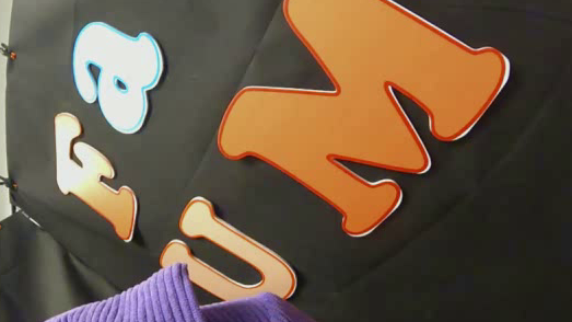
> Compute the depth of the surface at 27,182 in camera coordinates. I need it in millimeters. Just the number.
765
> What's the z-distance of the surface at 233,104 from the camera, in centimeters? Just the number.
50.5
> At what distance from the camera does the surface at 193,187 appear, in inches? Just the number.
23.4
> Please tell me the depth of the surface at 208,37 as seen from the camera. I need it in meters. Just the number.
0.477
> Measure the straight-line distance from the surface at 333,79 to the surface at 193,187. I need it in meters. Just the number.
0.322
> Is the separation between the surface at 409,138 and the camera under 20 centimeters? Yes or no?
No
